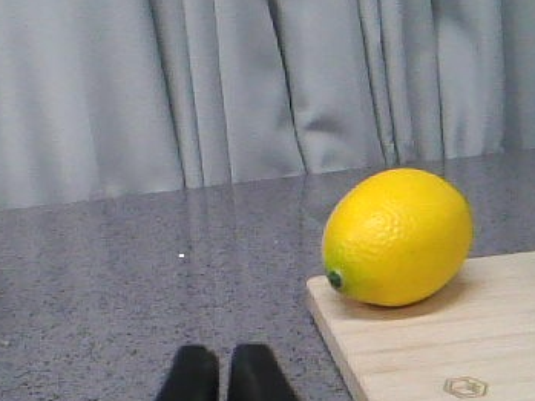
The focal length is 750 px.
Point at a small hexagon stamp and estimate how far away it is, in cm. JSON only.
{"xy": [463, 386], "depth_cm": 30.8}
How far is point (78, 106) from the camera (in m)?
0.73
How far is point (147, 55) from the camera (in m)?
0.73
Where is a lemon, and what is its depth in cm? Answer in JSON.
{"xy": [399, 230], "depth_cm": 36.0}
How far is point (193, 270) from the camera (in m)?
0.53
